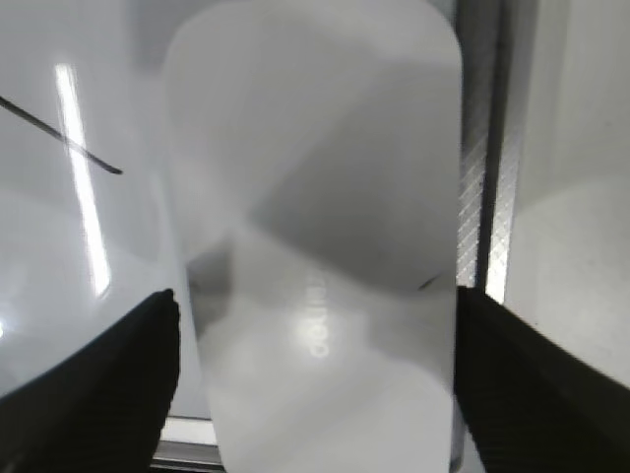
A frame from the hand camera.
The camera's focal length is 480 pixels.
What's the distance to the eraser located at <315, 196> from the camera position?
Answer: roughly 9.9 cm
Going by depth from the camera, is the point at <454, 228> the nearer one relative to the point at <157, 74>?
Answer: yes
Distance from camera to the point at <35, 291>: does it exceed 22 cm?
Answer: no
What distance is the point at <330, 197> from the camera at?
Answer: roughly 9.9 cm
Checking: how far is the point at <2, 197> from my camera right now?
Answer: roughly 14.7 cm
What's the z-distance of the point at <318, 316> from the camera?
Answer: roughly 10.7 cm
